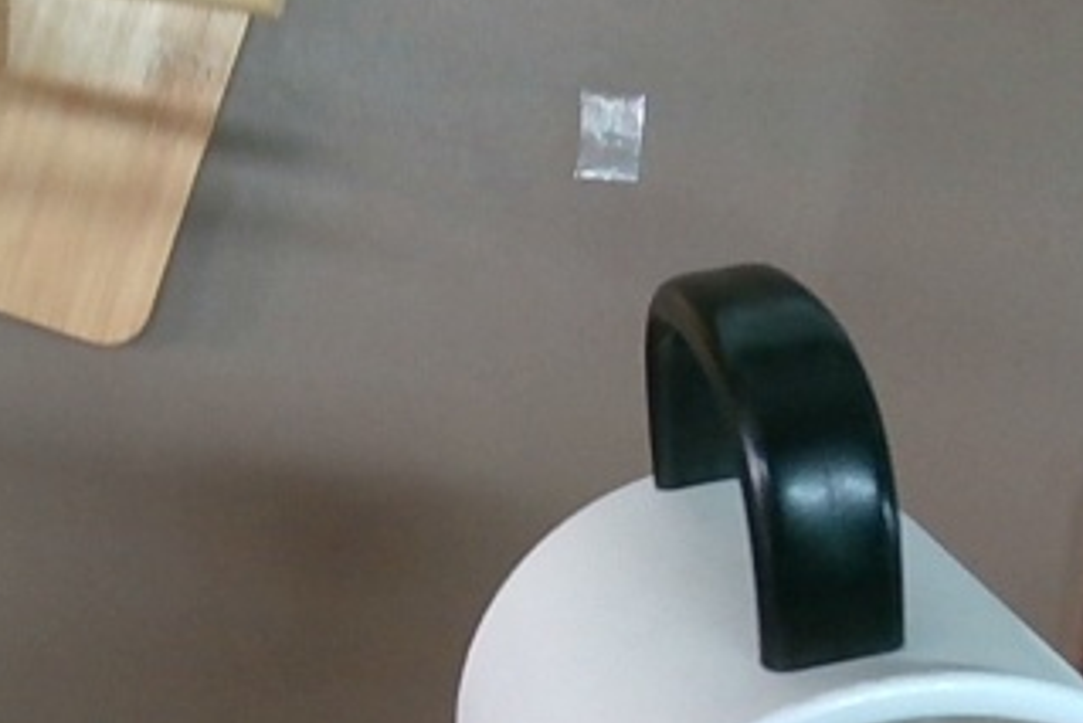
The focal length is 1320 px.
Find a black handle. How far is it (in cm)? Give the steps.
Position in the image: (762, 398)
Edge pixels: (732, 269), (811, 665)
Apparent size = √((811 − 732)² + (665 − 269)²) = 404 px
Actual size ≈ 4.5 cm
Depth = focal length × actual size ÷ apparent size = 1320 × 4.5 ÷ 404 = 14.7 cm
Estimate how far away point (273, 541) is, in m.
0.459
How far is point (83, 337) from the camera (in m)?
0.423
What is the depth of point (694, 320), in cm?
14.7
